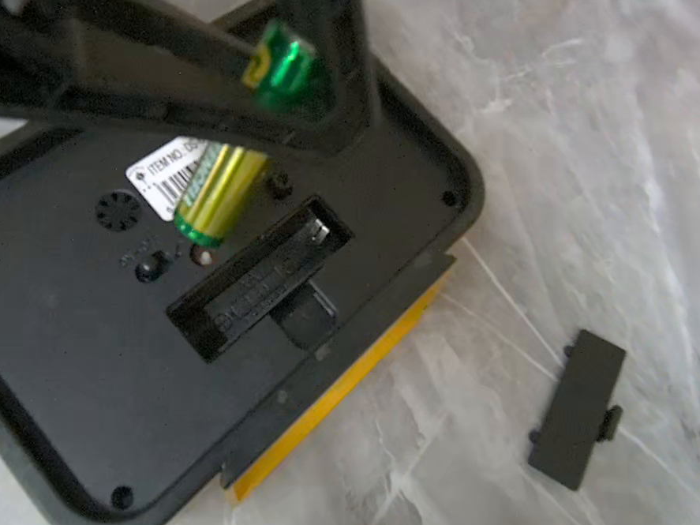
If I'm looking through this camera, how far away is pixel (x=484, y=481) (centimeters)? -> I'd say 17.4 cm.
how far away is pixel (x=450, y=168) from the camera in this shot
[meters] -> The camera is 0.174 m from pixel (x=450, y=168).
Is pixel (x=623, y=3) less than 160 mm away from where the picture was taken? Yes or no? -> No.
